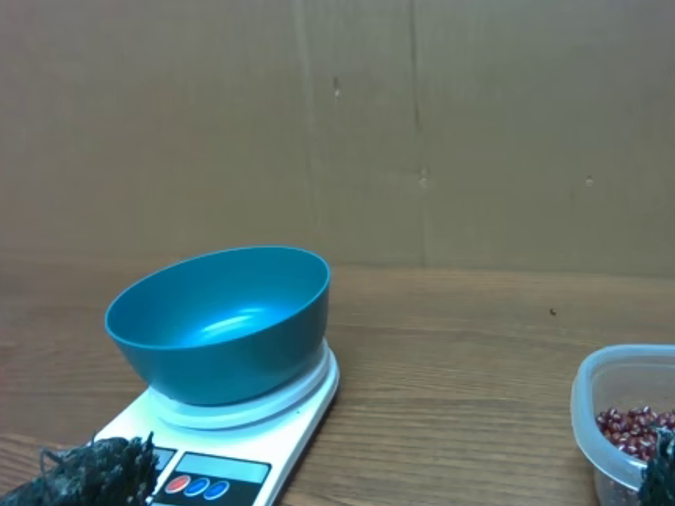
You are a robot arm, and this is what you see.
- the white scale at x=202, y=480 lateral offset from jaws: left by 12.8 centimetres
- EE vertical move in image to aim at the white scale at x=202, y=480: down
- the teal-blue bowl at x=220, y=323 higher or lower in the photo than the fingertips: higher
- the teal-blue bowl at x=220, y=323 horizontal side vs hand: left
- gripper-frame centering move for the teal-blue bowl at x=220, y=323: left by 16.5 centimetres and down by 15.4 centimetres
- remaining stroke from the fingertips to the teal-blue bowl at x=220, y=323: 32.6 centimetres
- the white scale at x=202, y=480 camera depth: 32.4 centimetres
